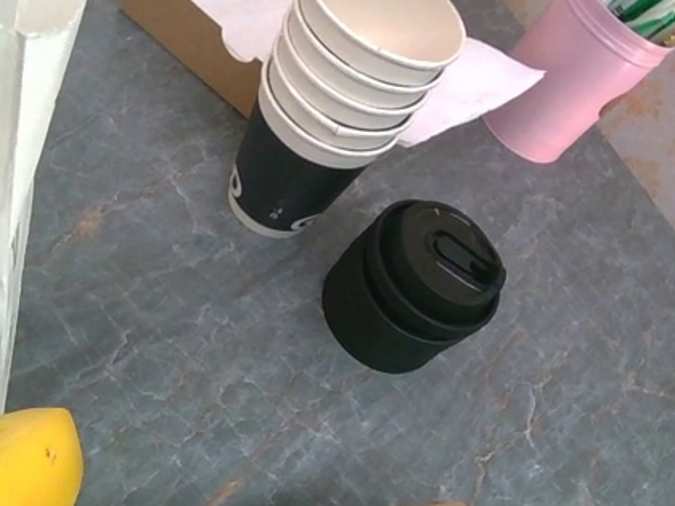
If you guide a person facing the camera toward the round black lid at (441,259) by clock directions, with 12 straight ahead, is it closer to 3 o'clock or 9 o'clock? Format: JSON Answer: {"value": "9 o'clock"}
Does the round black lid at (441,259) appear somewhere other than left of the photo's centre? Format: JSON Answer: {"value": "yes"}
